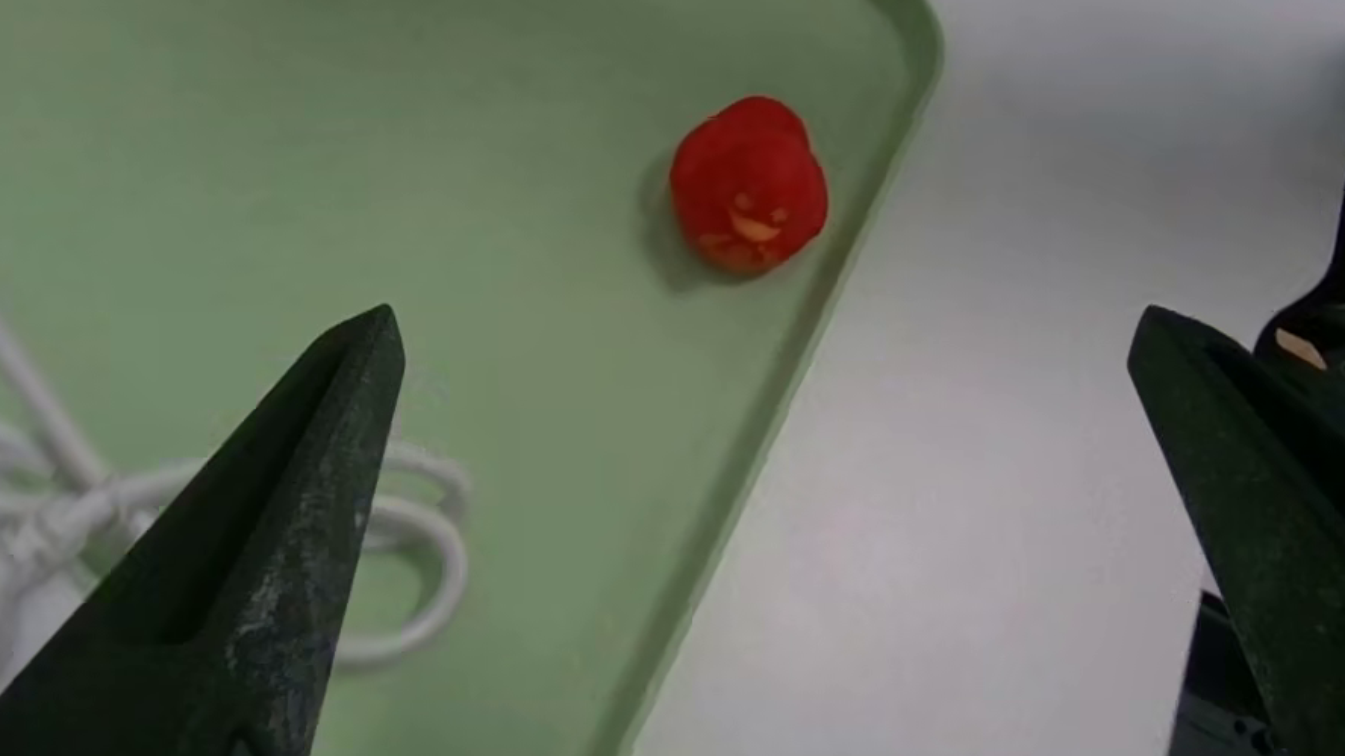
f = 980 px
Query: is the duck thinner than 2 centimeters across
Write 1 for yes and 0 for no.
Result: 0
